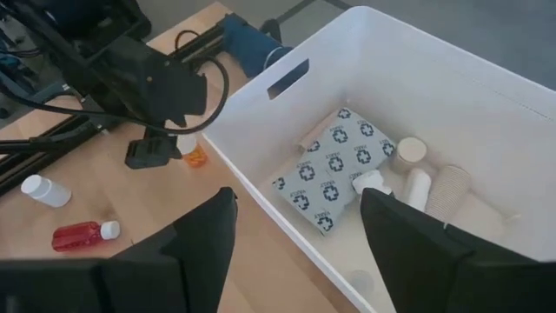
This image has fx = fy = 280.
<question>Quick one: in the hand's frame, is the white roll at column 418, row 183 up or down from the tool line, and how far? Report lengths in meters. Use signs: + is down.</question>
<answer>0.134</answer>
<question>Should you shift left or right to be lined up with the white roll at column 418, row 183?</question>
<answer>right</answer>
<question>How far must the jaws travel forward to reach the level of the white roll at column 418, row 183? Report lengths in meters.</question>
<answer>0.292</answer>
